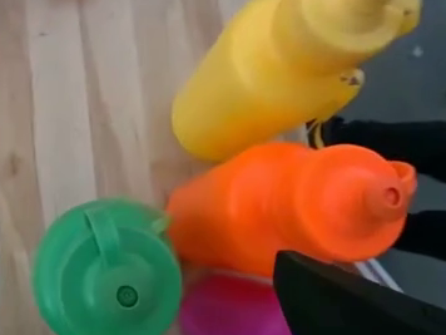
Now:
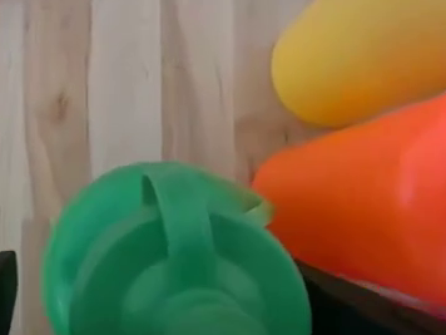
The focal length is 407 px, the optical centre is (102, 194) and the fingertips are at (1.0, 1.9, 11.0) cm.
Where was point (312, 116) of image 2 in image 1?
[203, 155]
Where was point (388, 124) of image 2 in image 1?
[229, 165]
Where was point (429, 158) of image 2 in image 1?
[243, 186]
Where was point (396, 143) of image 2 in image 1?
[229, 177]
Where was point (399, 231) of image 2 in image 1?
[231, 233]
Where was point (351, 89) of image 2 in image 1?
[220, 137]
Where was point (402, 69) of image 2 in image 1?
[243, 125]
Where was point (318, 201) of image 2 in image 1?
[198, 218]
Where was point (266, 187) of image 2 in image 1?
[173, 211]
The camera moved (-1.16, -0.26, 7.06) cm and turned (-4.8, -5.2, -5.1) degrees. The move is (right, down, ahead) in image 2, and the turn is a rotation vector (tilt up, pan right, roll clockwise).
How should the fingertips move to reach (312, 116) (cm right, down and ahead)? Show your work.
In image 1: (203, 155)
Lens distortion: small
Without the rotation = (203, 155) rotated by (4.8, 5.2, 5.1) degrees = (249, 130)
Disparity in x = 249 - 312 = -63 px
Pixels from centre = 249 - 102 = 147 px
Depth = (focal length * move right - pixels from centre * move ahead) / disparity = (407 * (-1.16) - 147 * 7.06) / (-63) = (-472.12 - 1037.82) / (-63) = -1509.94 / (-63) = 24.0 cm
Right of the camera ≈ 12.5 cm
Down from the camera ≈ -4.7 cm
Offset = (right, down, depth) - fingertips = (12.5, -4.7, 24.0) - (1.0, 1.9, 11.0) = (11.5, -6.6, 13.0) cm
Between the fingers? no
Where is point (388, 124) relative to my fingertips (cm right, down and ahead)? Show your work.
In image 1: (229, 165)
Lens distortion: small
Without the rotation = (229, 165) rotated by (4.8, 5.2, 5.1) degrees = (276, 143)
Disparity in x = 276 - 388 = -112 px
Pixels from centre = 276 - 102 = 174 px
Depth = (focal length * move right - pixels from centre * move ahead) / disparity = (407 * (-1.16) - 174 * 7.06) / (-112) = (-472.12 - 1228.44) / (-112) = -1700.56 / (-112) = 15.2 cm
Right of the camera = (x - centre x) * depth / focal length = (388 - 102) * 15.2 / 407 = 10.7 cm
Down from the camera = (y - centre y) * depth / focal length = (124 - 194) * 15.2 / 407 = -2.6 cm
Offset = (right, down, depth) - fingertips = (10.7, -2.6, 15.2) - (1.0, 1.9, 11.0) = (9.7, -4.5, 4.2) cm
Between the fingers? no
